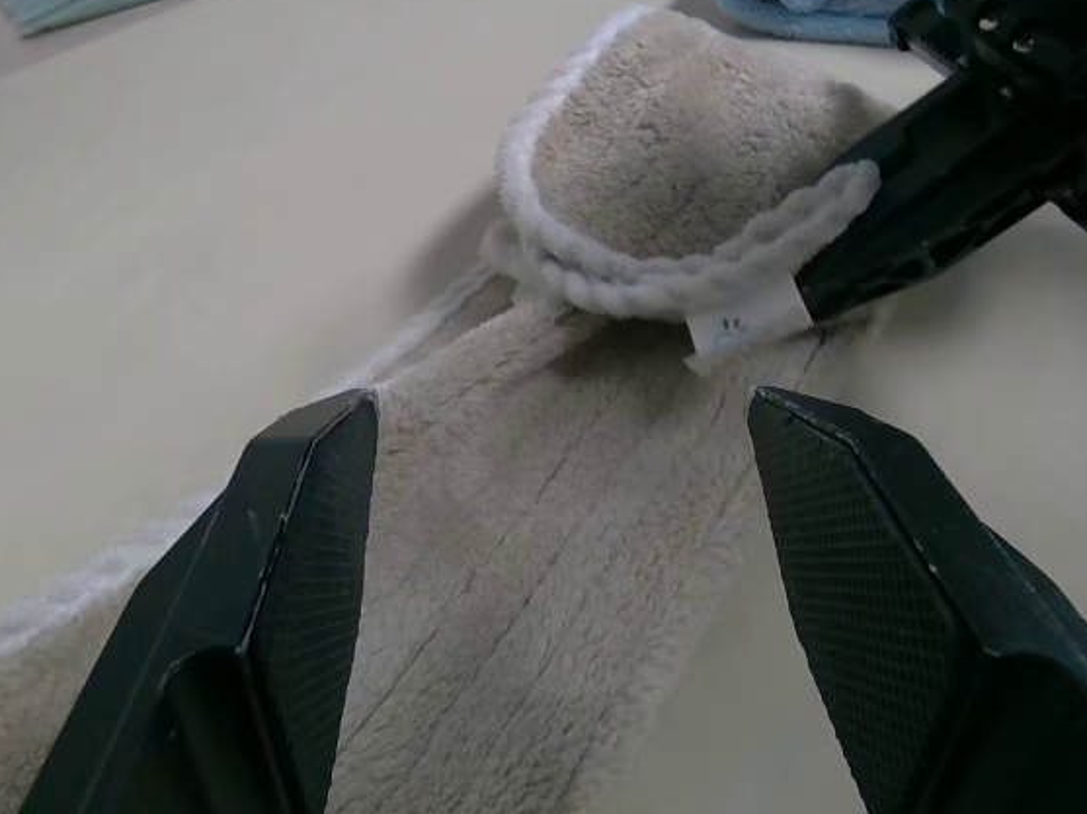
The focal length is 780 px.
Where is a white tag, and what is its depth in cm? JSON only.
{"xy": [771, 311], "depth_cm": 16.3}
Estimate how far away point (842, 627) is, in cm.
7.8
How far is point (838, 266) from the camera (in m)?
0.162
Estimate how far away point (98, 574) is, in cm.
14.8
